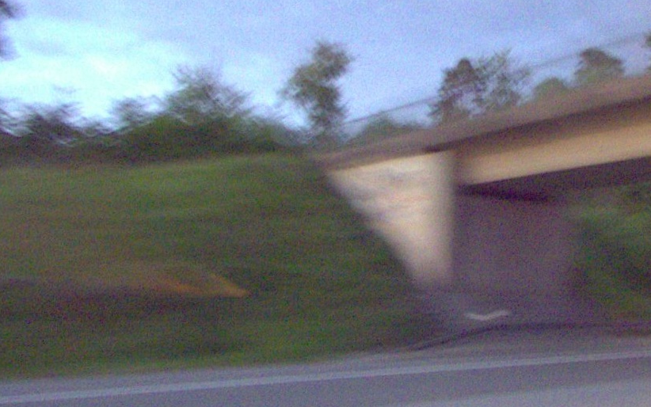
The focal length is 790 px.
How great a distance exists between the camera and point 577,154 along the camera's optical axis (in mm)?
20432

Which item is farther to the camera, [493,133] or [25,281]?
[493,133]

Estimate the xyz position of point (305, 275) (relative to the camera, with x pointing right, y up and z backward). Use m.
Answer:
(-0.50, -1.92, -22.08)

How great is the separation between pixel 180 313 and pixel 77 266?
2572 mm

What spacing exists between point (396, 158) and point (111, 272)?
9627 mm

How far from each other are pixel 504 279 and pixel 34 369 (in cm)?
1440

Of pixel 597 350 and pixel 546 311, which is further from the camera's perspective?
pixel 546 311

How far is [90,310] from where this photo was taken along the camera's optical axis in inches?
755

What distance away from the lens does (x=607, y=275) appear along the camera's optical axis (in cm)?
2944

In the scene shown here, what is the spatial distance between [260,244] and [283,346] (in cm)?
559

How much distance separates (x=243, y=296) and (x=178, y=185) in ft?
19.8

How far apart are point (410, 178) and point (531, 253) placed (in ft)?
15.9

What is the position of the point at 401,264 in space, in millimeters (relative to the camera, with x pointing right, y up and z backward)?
(2330, -1793, -23836)

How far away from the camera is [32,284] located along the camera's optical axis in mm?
19039

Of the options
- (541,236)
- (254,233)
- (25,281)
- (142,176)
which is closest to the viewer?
(25,281)

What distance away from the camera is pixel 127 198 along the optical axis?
24.6 metres

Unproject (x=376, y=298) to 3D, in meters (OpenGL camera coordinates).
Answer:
(1.44, -2.52, -21.75)

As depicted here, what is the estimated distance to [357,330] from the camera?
790 inches

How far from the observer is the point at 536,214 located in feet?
84.6

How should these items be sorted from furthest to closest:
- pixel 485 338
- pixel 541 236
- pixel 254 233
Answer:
pixel 541 236 → pixel 254 233 → pixel 485 338

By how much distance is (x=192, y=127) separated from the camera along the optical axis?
52.7 metres

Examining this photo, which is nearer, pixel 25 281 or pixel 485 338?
pixel 25 281

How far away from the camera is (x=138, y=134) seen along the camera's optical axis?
5216cm
